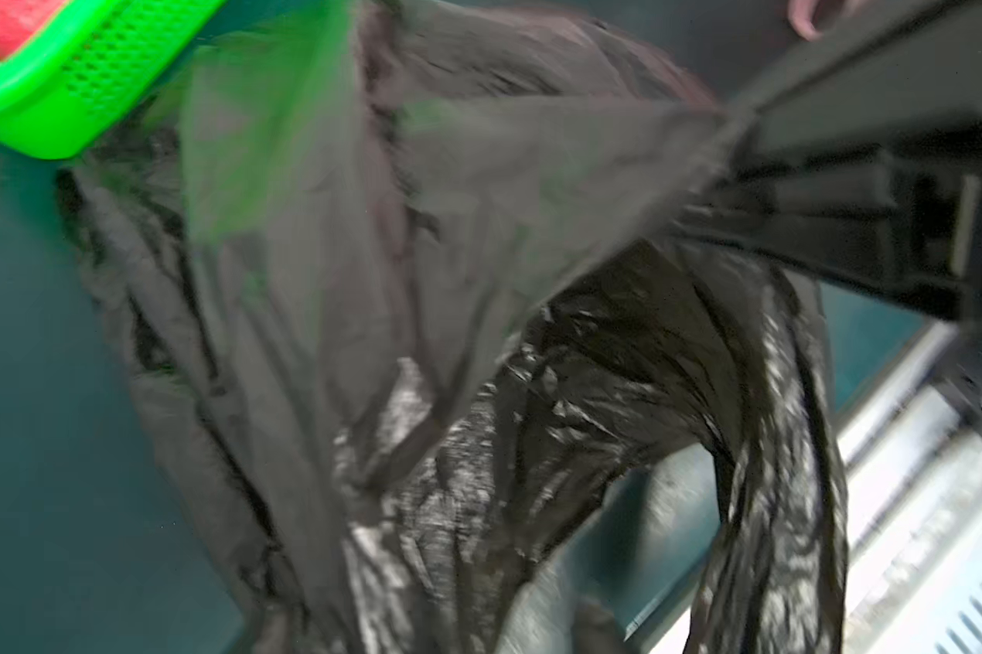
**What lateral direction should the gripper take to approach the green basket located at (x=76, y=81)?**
left

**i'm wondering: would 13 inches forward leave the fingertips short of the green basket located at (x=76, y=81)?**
No.

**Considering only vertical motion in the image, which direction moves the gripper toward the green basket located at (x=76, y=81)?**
up

